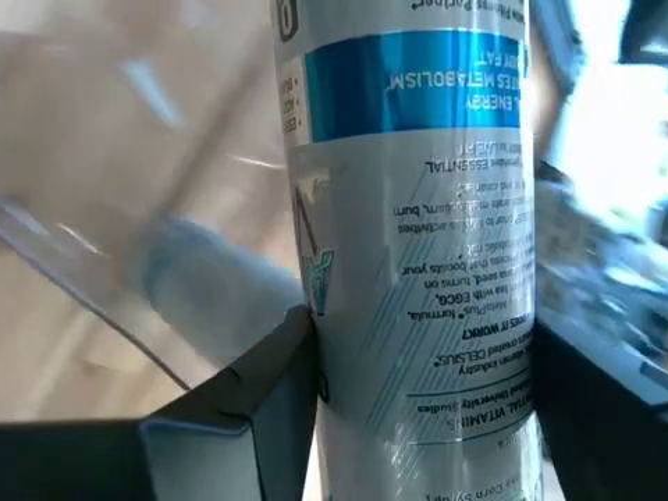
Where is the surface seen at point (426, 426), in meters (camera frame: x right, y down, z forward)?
(0.018, 0.034, 0.085)

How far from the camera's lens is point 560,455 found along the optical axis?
7.9 centimetres

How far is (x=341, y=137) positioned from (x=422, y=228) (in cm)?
2.3

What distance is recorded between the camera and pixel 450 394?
0.275 feet

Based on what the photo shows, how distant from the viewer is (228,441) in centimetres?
5.6

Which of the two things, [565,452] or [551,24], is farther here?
[551,24]

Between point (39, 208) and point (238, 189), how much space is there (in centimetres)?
11.5

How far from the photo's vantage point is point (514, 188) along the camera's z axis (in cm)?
8.7

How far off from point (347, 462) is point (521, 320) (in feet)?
0.153

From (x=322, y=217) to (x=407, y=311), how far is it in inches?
0.98

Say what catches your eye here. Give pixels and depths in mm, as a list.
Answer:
- soda can (407,238): 83 mm

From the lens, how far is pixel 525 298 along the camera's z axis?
91 millimetres

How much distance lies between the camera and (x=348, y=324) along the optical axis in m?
0.089

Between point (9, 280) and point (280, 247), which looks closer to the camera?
point (9, 280)

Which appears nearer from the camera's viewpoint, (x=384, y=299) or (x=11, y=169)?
(x=384, y=299)

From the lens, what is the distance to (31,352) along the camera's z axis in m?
0.264

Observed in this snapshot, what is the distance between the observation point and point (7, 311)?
25.2cm

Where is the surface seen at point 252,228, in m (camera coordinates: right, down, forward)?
(-0.058, -0.016, 0.339)
